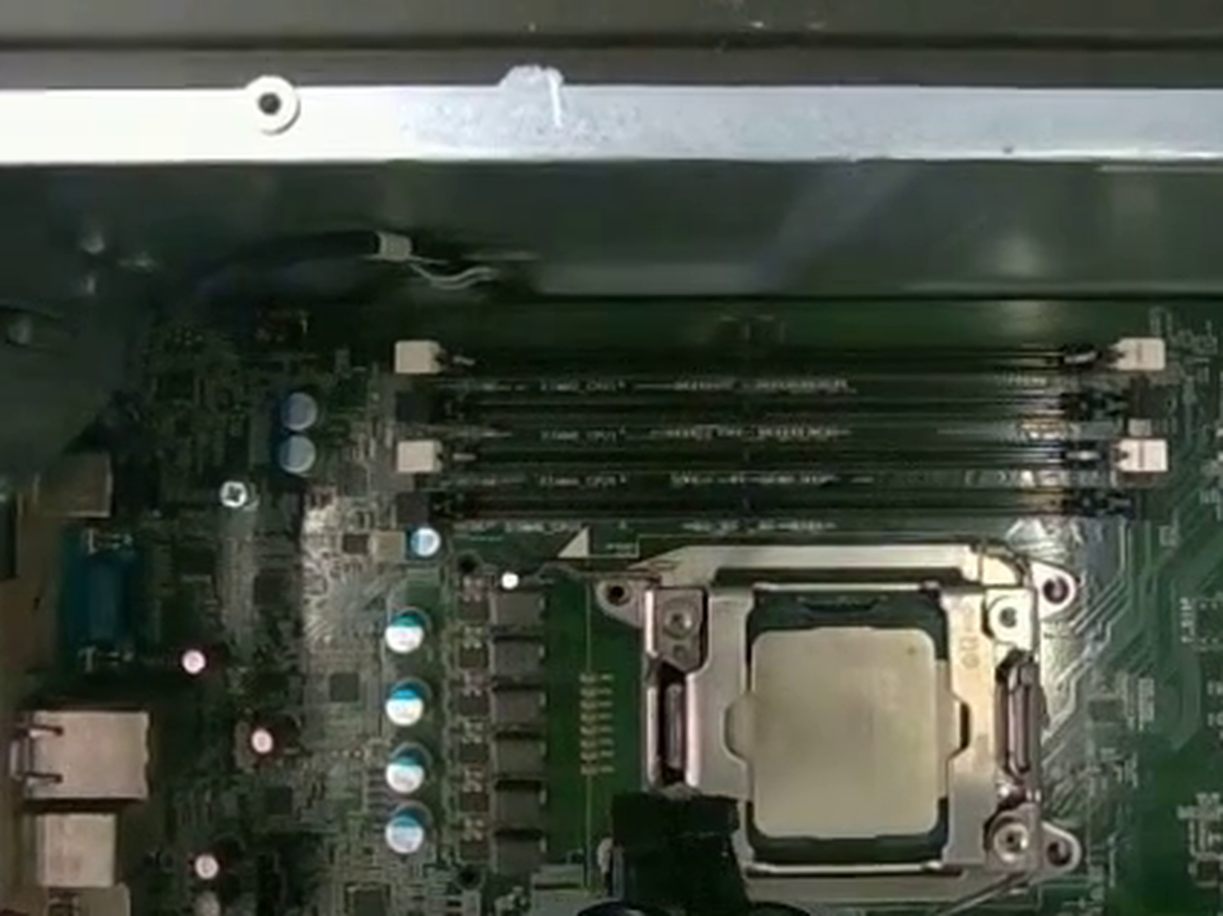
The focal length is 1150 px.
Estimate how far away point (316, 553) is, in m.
0.246
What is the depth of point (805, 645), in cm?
23.8
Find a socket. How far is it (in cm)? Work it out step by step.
Position in the image: (845, 839)
Opposite edges: (644, 725), (1038, 721)
Apparent size = √((1038 - 644)² + (725 - 721)²) = 394 px
Physical size ≈ 8.2 cm
Distance from the camera = focal length × physical size / apparent size = 1150 × 8.2 / 394 = 23.9 cm
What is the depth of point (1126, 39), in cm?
10.0
